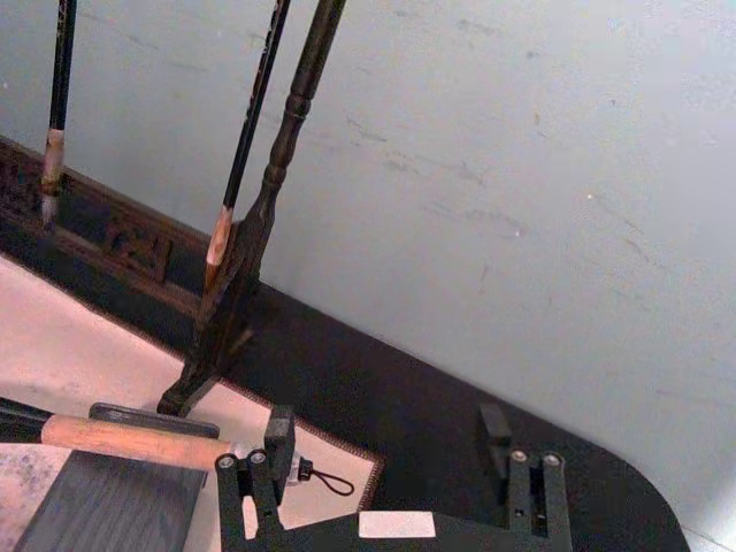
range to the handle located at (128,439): 195 mm
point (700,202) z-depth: 350 mm
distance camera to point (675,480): 435 mm
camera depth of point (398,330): 460 mm
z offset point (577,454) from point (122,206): 115 mm
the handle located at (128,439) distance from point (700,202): 417 mm
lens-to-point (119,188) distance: 494 mm
